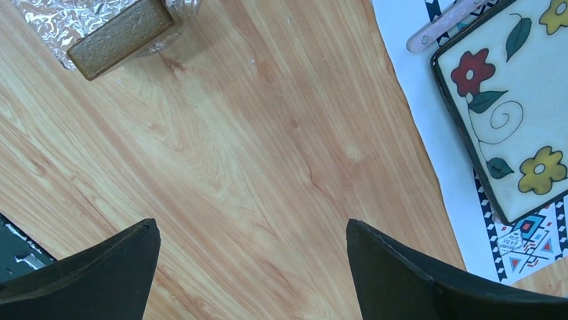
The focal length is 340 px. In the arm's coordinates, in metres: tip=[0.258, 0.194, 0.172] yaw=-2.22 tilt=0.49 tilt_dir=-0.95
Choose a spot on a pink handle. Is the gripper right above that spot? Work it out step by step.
Pink handle: pixel (445, 23)
Where the gripper would land: (220, 135)
Gap right in the image ≈ 0.182 m
Gap up in the image ≈ 0.086 m
Image right, in the arm's axes = (cos(yaw), sin(yaw)) = (cos(-2.22), sin(-2.22)) = (-0.605, -0.797)
Image up, in the arm's axes = (-sin(yaw), cos(yaw)) = (0.797, -0.605)
Move = gap right * image right + gap up * image up = 0.182 * (-0.605, -0.797) + 0.086 * (0.797, -0.605) = (-0.042, -0.197) m
Target = tip + move = (0.258, 0.194) + (-0.042, -0.197) = (0.216, -0.003) m
Distance to move = sqrt((-0.042)^2 + (-0.197)^2) = 0.201 m
Lined up (within 0.02 m)? 0.201 >= 0.02, so no
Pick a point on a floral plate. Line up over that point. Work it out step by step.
Floral plate: pixel (528, 103)
Where the gripper would land: (220, 135)
Gap right in the image ≈ 0.277 m
Gap up in the image ≈ 0.021 m
Image right, in the arm's axes = (cos(yaw), sin(yaw)) = (cos(-2.22), sin(-2.22)) = (-0.605, -0.797)
Image up, in the arm's axes = (-sin(yaw), cos(yaw)) = (0.797, -0.605)
Move = gap right * image right + gap up * image up = 0.277 * (-0.605, -0.797) + 0.021 * (0.797, -0.605) = (-0.151, -0.233) m
Target = tip + move = (0.258, 0.194) + (-0.151, -0.233) = (0.107, -0.039) m
Distance to move = sqrt((-0.151)^2 + (-0.233)^2) = 0.278 m
Lined up already (within 0.02 m)? 0.278 >= 0.02, so no
